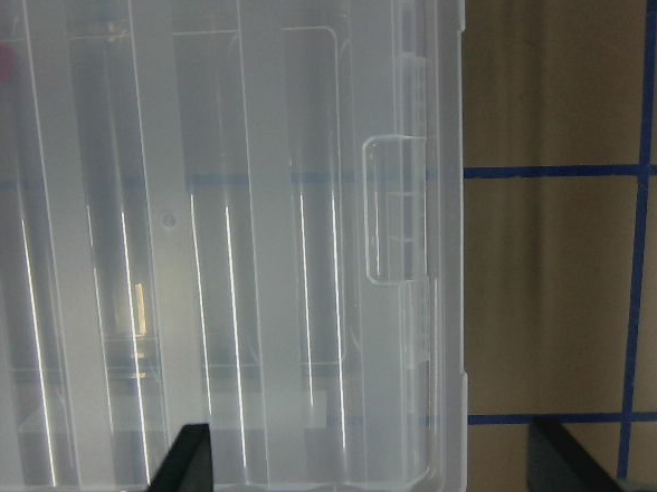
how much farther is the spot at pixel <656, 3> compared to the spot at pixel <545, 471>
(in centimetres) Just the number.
31.7
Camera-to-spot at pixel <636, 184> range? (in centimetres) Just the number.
47.4
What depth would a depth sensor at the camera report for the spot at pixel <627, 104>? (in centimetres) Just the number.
46.3
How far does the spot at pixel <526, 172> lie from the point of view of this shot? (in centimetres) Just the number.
47.4
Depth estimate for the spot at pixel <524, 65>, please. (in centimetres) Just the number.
46.0
